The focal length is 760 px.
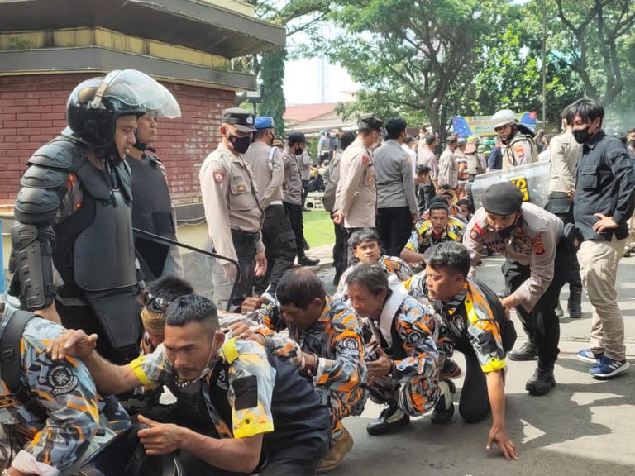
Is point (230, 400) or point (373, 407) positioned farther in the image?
point (373, 407)

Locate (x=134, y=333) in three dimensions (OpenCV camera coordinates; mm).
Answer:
(-851, 447, 3637)

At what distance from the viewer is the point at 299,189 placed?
9.66 metres

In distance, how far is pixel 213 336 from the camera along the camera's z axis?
2738mm

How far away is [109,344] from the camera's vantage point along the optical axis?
3.57 meters

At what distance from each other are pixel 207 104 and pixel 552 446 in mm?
6786

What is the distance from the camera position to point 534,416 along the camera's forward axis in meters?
4.24

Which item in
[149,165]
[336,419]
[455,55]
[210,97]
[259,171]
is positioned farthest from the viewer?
[455,55]

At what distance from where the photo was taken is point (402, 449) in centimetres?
392

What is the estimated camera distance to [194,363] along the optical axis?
2.71 metres

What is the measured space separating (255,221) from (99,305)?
2302 mm

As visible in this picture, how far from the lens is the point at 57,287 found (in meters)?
3.56

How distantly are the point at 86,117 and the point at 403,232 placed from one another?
4438 millimetres

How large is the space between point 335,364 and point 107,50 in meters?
5.35

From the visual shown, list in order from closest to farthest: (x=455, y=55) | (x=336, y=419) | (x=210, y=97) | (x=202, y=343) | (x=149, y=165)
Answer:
(x=202, y=343), (x=336, y=419), (x=149, y=165), (x=210, y=97), (x=455, y=55)

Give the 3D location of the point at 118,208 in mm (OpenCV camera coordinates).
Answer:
(-925, -137, 3648)

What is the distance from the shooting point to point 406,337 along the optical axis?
3.94m

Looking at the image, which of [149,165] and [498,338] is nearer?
[498,338]

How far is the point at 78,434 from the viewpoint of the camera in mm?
2629

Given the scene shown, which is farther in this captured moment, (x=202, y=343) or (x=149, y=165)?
(x=149, y=165)

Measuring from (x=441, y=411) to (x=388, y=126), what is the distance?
12.7ft

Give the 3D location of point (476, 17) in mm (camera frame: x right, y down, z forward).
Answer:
(5859, -8118, 27603)

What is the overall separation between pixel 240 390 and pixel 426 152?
10230mm
